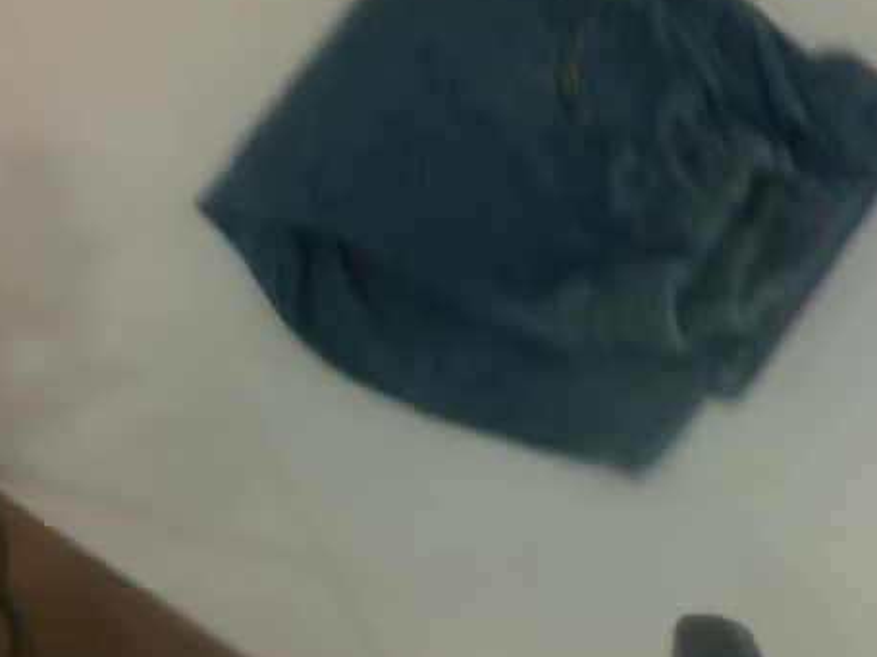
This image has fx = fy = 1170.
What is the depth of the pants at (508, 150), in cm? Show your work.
Real span: about 27.7 cm
Opposite edges: (335, 30), (779, 338)
Apparent span = sqrt((779 - 335)^2 + (338 - 30)^2) = 540 px
Depth = focal length * real span / apparent span = 1170 * 27.7 / 540 = 60.0 cm
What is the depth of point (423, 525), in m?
0.547
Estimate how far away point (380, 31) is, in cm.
61.0
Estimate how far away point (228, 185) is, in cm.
58.8
